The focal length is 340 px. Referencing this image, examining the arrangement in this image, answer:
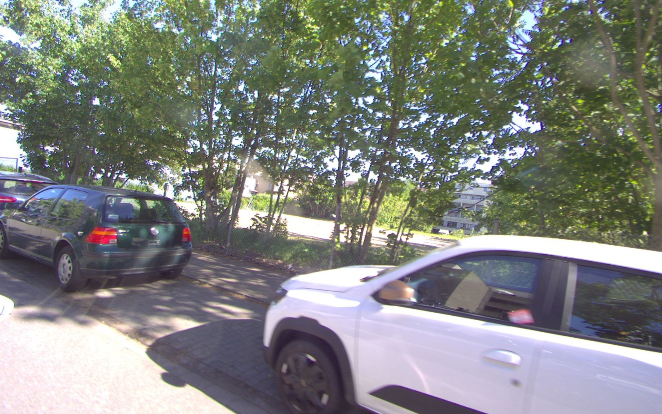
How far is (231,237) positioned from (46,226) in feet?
12.9

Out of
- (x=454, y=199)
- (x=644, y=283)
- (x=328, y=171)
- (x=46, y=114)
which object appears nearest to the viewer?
(x=644, y=283)

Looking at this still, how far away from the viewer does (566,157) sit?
612cm

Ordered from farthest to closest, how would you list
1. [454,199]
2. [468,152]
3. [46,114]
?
[46,114]
[454,199]
[468,152]

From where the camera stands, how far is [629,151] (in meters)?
5.06

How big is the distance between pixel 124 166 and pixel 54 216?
9525 millimetres

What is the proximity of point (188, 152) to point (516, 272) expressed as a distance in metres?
12.0

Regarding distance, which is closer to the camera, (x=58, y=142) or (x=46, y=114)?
(x=46, y=114)

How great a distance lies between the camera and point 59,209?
5.21 meters

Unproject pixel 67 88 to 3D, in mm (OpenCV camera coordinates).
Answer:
(-9782, -4540, 12547)

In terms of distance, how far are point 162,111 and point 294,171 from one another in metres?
3.58

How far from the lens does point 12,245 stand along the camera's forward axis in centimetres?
573

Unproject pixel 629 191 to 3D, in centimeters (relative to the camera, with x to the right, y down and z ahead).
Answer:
(530, -42, 608)

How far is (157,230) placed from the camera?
5.08 m

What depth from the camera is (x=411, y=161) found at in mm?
10268

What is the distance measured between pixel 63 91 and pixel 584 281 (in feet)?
56.8

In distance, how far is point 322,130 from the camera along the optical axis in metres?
6.39

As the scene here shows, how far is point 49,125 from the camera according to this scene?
1347 cm

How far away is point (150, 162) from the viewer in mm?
13976

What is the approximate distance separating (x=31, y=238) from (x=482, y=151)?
8.24m

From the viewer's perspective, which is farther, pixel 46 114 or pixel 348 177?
pixel 46 114

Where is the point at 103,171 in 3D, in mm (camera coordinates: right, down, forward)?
(-10619, -2000, 15808)

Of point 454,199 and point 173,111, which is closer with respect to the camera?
point 173,111
